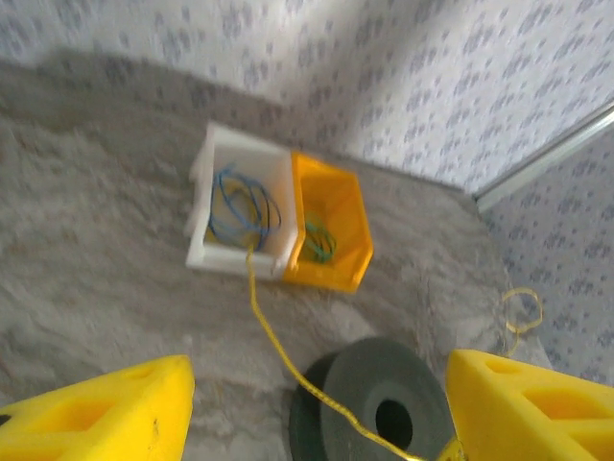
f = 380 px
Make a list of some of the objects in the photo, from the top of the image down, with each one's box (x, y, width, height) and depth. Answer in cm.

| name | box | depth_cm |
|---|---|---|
| white plastic bin | [186, 123, 112, 156] | 53.3 |
| orange plastic bin | [283, 152, 90, 140] | 61.0 |
| blue cable | [208, 164, 73, 88] | 53.2 |
| green cable | [305, 219, 32, 45] | 56.8 |
| yellow rope | [502, 287, 42, 70] | 77.4 |

